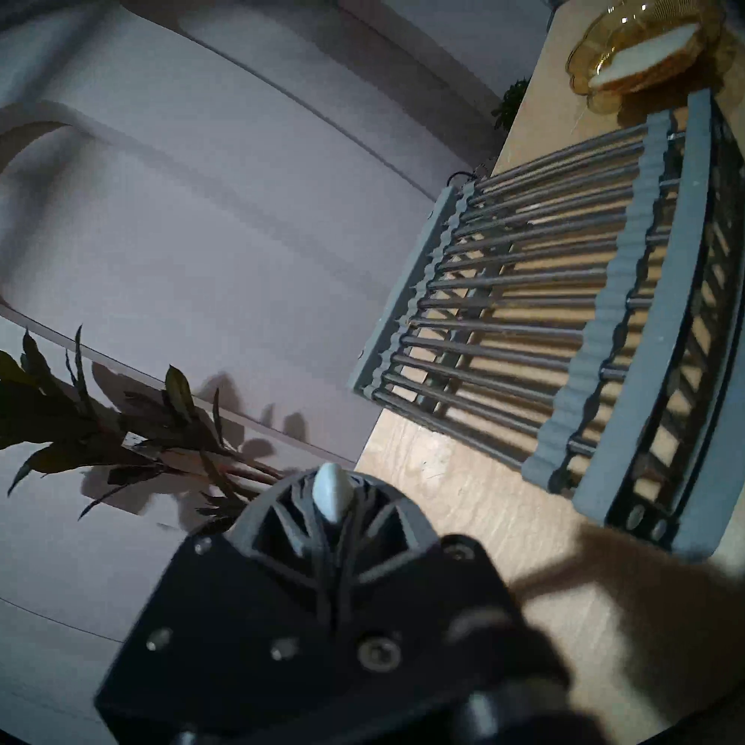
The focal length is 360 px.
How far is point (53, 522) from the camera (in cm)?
137.7
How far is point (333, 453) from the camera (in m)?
1.834
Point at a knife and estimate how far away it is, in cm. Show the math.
Location: (332, 489)
Opposite edges: (312, 485), (350, 501)
Apparent size = sqrt((350 - 312)^2 + (501 - 485)^2) = 41 px
True size ≈ 1.2 cm
Distance = focal length * true size / apparent size = 360 * 1.2 / 41 = 10.5 cm
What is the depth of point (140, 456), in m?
1.167
